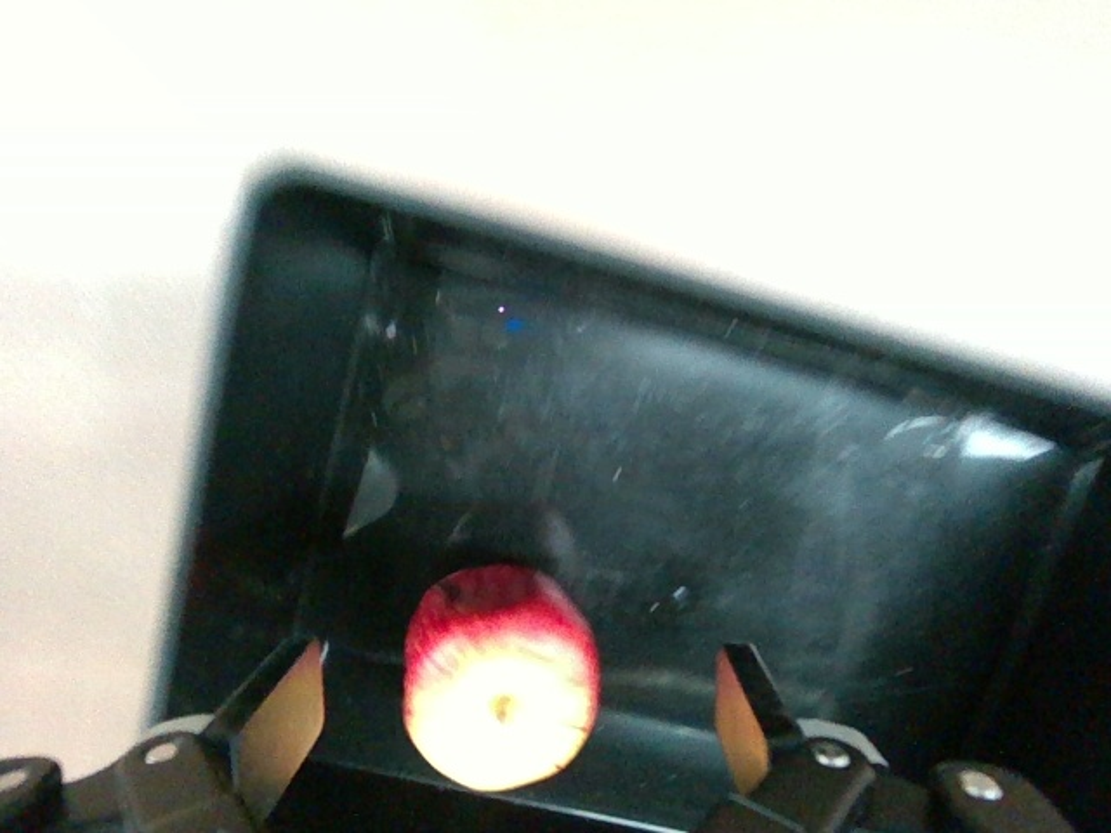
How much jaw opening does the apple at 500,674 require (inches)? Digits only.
2.7
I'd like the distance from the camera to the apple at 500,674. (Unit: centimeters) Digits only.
22.1
